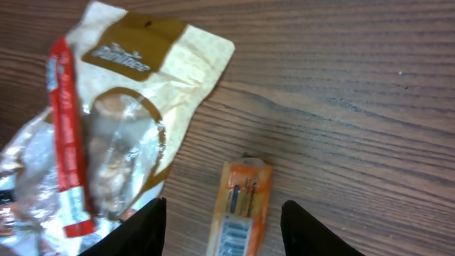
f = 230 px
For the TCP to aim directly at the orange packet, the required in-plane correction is 0.6cm to the right and 2.7cm down.
